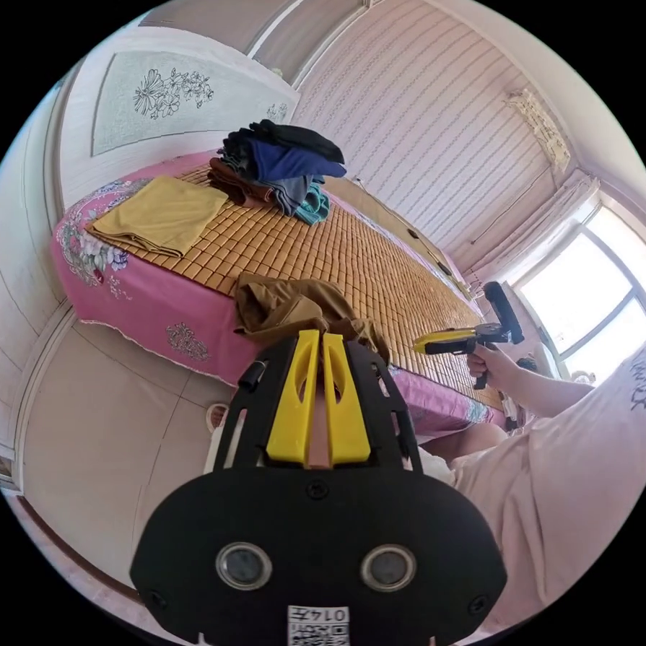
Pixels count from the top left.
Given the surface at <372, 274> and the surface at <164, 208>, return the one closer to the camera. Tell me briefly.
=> It looks like the surface at <164, 208> is nearer.
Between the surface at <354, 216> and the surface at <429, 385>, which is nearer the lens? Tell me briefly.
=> I'd say the surface at <429, 385>.
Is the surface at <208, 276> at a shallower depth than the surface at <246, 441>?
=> No.
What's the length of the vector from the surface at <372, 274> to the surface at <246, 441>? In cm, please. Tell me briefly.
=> 83.3cm or so.
